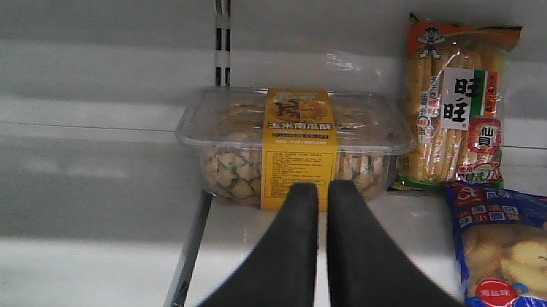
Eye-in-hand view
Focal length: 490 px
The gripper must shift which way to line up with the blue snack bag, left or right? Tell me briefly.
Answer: Right, I think.
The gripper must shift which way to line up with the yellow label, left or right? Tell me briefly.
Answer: Left, I think.
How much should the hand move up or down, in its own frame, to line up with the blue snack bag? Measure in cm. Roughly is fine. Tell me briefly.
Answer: 21 cm down.
